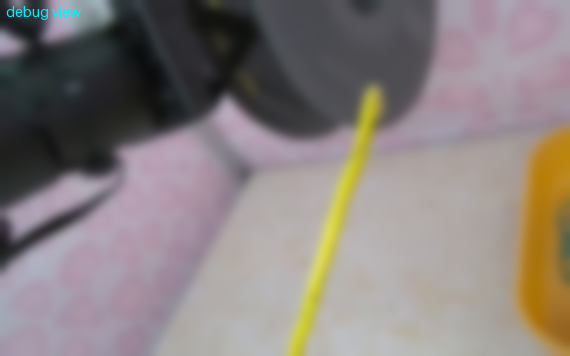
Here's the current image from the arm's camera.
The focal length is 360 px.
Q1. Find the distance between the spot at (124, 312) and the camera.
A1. roughly 710 millimeters

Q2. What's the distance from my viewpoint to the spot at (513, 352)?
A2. roughly 340 millimeters

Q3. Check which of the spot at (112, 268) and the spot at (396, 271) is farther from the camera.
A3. the spot at (112, 268)

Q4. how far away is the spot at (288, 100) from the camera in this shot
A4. roughly 273 millimeters

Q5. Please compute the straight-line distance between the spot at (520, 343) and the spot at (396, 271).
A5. roughly 159 millimeters

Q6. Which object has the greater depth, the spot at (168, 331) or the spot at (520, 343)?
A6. the spot at (168, 331)

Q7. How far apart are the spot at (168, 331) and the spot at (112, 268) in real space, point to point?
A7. roughly 163 millimeters

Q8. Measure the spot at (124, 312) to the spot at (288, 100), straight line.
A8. roughly 626 millimeters

